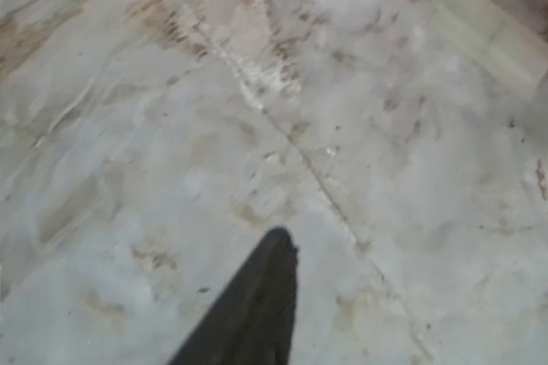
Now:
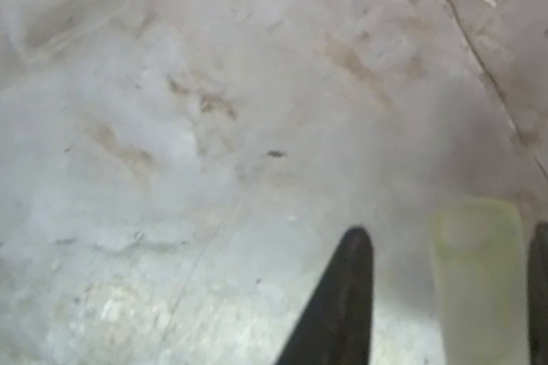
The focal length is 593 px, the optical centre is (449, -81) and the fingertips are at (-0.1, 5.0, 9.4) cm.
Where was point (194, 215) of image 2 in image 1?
[154, 347]
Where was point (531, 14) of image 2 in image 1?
[357, 156]
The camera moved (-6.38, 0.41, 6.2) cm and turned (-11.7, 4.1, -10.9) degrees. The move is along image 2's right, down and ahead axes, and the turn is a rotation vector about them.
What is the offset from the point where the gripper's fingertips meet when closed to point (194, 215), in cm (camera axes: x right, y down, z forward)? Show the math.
Match in image 1: (154, 347)
Lens distortion: small
Without the rotation = (154, 347) rotated by (11.7, -4.1, 10.9) degrees = (73, 138)
Disparity in x = 73 − 194 = -121 px
Pixels from centre = 73 − 449 = -376 px
Depth = (focal length × move right − pixels from centre × move ahead) / disparity = (593 × (-6.38) − (-376) × 6.2) / (-121) = (-3783.34 − (-2331.2)) / (-121) = -1452.14 / (-121) = 12.0 cm
Right of the camera ≈ -5.2 cm
Down from the camera ≈ 5.6 cm
From the fingertips = (right, down, depth) − fingertips = (-5.2, 5.6, 12.0) − (-0.1, 5.0, 9.4) = (-5.1, 0.6, 2.6) cm
Is that point where the fingertips would close? no
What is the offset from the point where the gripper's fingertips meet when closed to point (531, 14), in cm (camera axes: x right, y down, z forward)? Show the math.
Match in image 1: (357, 156)
Lens distortion: small
Without the rotation = (357, 156) rotated by (11.7, -4.1, 10.9) degrees = (289, 3)
Disparity in x = 289 − 531 = -242 px
Pixels from centre = 289 − 449 = -160 px
Depth = (focal length × move right − pixels from centre × move ahead) / disparity = (593 × (-6.38) − (-160) × 6.2) / (-242) = (-3783.34 − (-992)) / (-242) = -2791.34 / (-242) = 11.5 cm
Right of the camera = (x − centre x) × depth / focal length = (531 − 449) × 11.5 / 593 = 1.6 cm
Down from the camera = (y − centre y) × depth / focal length = (14 − (-81)) × 11.5 / 593 = 1.8 cm
From the fingertips = (right, down, depth) − fingertips = (1.6, 1.8, 11.5) − (-0.1, 5.0, 9.4) = (1.7, -3.2, 2.1) cm
Is that point where the fingertips would close? no
